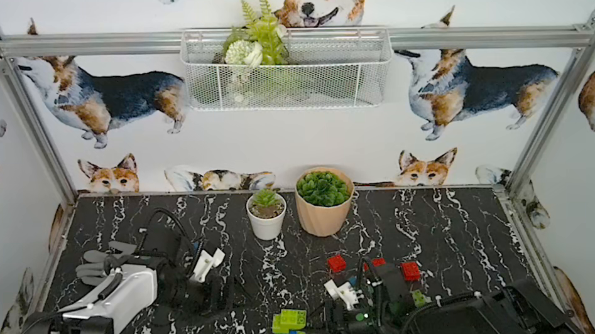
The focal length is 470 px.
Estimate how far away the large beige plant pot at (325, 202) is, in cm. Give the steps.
Opposite edges: (325, 166), (325, 238)
True span ≈ 17.2 cm
Span in pixels = 238 − 166 = 72 px
Depth = focal length × true span ÷ span in pixels = 470 × 17.2 ÷ 72 = 112.3 cm
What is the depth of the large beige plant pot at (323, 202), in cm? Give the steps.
Opposite edges: (294, 202), (352, 202)
True span ≈ 13.1 cm
Span in pixels = 352 − 294 = 58 px
Depth = focal length × true span ÷ span in pixels = 470 × 13.1 ÷ 58 = 106.2 cm
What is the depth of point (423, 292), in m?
1.040
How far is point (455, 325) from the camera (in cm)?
65.1
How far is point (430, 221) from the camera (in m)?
1.184
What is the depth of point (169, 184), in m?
1.266
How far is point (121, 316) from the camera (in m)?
0.586
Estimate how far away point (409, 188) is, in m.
1.258
